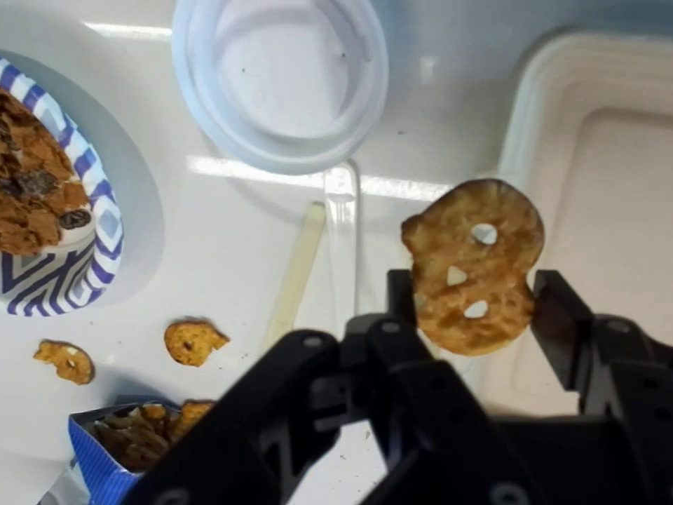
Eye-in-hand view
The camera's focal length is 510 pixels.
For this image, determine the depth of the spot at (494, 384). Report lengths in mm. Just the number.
287
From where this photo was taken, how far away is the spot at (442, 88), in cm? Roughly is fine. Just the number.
22
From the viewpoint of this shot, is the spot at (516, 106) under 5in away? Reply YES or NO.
NO
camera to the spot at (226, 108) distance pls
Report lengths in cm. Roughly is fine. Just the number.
24
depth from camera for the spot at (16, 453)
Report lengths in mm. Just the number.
450
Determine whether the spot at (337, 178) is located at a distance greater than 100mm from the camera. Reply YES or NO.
YES
